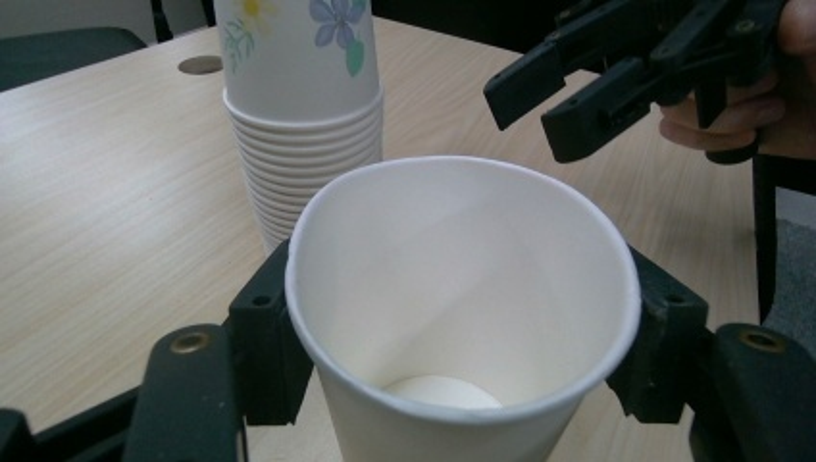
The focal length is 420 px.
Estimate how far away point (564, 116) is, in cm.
15.3
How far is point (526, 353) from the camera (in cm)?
10.2
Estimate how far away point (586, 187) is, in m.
0.317
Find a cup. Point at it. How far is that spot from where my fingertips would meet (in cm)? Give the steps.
Where the fingertips would meet: pixel (443, 259), depth ≈ 11.4 cm
Cup: pixel (462, 280), depth ≈ 10.9 cm
Ahead = object depth − fingertip depth = 10.9 − 11.4 = -0.5 cm
Right of the fingertips ≈ 0.5 cm
Down from the fingertips ≈ 0.5 cm
Straight-line distance = √(ahead² + right² + down²) = √((-0.5)² + 0.5² + 0.5²) = 0.9 cm
